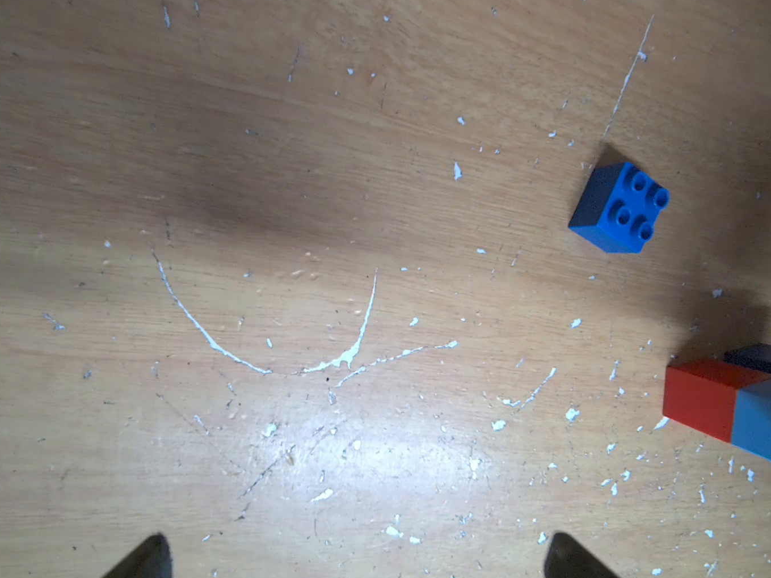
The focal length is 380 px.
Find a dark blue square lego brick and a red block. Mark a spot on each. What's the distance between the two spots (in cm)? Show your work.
Dark blue square lego brick: at (622, 202), depth: about 18.9 cm
Red block: at (706, 382), depth: about 22.8 cm
Difference in the image plane: about 11.8 cm
Depth difference = 22.8 - 18.9 = 3.9 cm
Total distance = sqrt(difference in the image plane^2 + depth difference^2) = sqrt(11.8^2 + 3.9^2) = 12.4 cm
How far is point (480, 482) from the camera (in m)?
0.231
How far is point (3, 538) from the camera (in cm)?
17.4
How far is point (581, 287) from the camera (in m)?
0.217
